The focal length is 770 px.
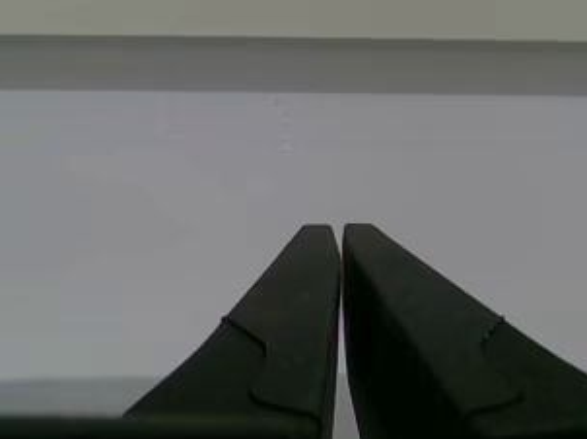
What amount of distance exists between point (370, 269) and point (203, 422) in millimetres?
55

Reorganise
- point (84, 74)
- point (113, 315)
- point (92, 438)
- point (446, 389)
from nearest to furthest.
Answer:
point (92, 438)
point (446, 389)
point (84, 74)
point (113, 315)

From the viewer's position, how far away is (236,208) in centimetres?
58.1

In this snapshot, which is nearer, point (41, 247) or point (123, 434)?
point (123, 434)

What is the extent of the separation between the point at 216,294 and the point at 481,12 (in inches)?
11.62

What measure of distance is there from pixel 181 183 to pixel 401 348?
505 mm

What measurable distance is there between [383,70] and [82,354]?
33.4cm

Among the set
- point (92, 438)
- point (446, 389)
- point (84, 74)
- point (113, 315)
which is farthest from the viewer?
point (113, 315)

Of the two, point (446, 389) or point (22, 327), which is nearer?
point (446, 389)

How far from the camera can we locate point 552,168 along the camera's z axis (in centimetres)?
57.6

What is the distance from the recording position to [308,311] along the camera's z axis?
7.7 centimetres

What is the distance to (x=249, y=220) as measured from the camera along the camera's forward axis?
586 millimetres

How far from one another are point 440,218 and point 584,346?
0.17 metres

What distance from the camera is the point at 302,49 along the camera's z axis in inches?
20.73

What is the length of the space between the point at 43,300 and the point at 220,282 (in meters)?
0.14

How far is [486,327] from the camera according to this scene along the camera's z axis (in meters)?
0.07

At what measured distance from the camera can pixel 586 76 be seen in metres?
0.55

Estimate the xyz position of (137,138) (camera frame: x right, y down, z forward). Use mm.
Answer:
(-114, -59, 551)

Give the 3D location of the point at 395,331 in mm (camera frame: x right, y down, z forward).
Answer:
(10, 11, 76)

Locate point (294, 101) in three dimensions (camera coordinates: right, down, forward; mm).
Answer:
(0, -85, 544)

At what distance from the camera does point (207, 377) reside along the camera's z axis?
0.210 ft

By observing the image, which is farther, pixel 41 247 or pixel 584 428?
pixel 41 247

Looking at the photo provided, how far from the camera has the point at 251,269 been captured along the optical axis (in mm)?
605
